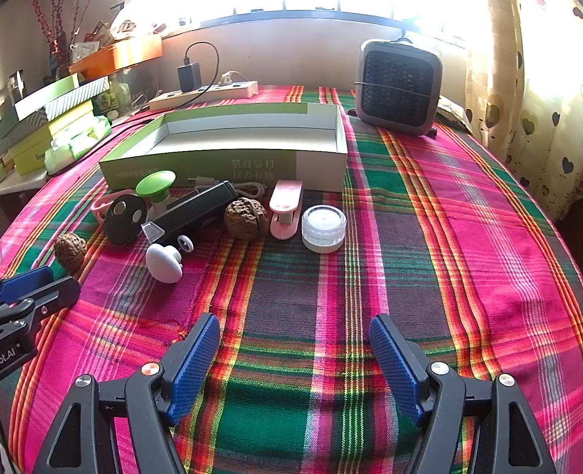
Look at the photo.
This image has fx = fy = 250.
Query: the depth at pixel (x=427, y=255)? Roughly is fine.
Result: 15 cm from the camera.
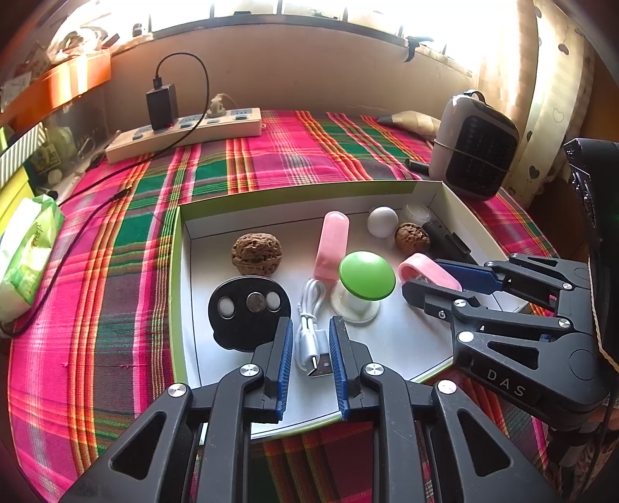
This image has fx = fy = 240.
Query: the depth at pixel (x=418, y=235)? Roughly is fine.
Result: 17 cm from the camera.
